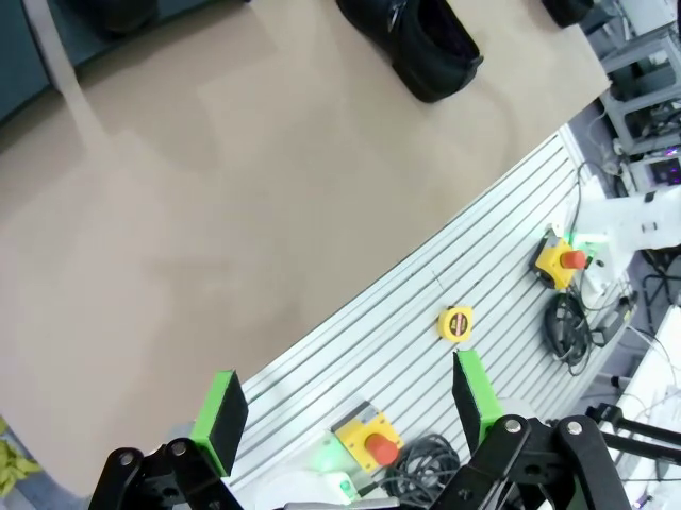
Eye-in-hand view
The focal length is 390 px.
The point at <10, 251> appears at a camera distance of 11.8 in.
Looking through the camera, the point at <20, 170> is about 11.9 in away.
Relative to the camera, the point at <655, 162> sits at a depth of 76.5 in.
